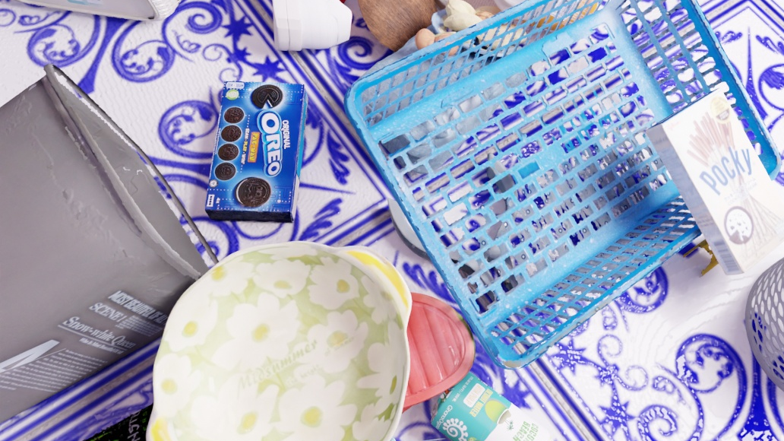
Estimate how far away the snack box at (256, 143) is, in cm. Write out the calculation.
Endpoints: (268, 83), (248, 220)
Physical span ≈ 13.9 cm
Span in the image = √((268 − 248)² + (220 − 83)²) = 138 px
Focal length ≈ 700 px
Depth = focal length × physical span ÷ span in the image = 700 × 13.9 ÷ 138 = 70.5 cm
